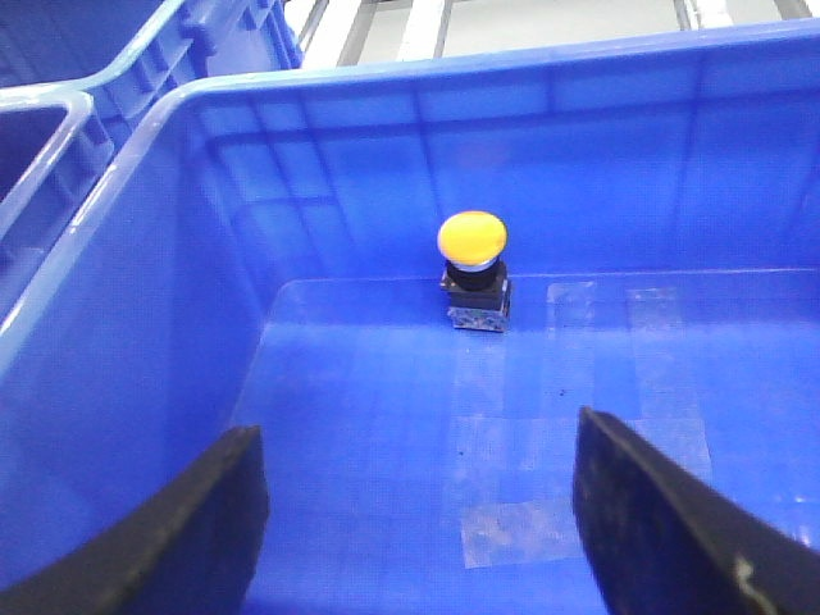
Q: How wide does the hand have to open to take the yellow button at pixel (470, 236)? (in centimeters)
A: 3.8
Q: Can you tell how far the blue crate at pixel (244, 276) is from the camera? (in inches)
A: 16.5
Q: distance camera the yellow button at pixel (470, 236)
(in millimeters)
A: 354
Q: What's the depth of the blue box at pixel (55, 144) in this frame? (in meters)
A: 0.347
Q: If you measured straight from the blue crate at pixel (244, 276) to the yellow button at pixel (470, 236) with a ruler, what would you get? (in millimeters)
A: 159
